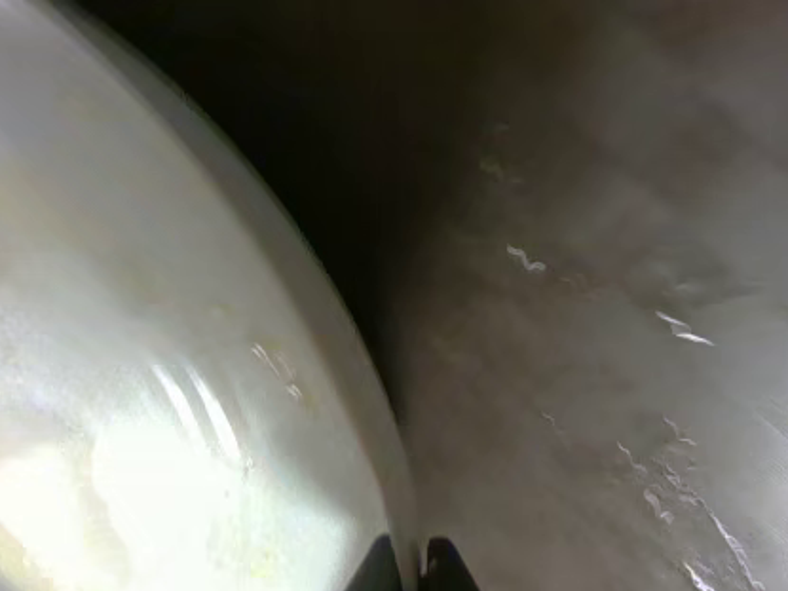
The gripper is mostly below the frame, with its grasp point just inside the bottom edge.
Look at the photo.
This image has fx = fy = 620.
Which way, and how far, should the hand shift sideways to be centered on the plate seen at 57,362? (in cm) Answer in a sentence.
The lateral move that lines the hand up with the plate seen at 57,362 is 6.8 centimetres left.

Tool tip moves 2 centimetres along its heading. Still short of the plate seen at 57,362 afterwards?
Yes

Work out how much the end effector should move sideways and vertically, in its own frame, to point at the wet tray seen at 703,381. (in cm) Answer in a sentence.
Aligning the claw with the wet tray seen at 703,381 in gripper coordinates takes 4.4 centimetres right and 2.7 centimetres up.

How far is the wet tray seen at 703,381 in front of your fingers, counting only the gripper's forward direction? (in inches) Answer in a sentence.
Measured along the approach axis, the fingertips are short of the wet tray seen at 703,381 by 0.4 inches.

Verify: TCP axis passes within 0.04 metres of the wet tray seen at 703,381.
No

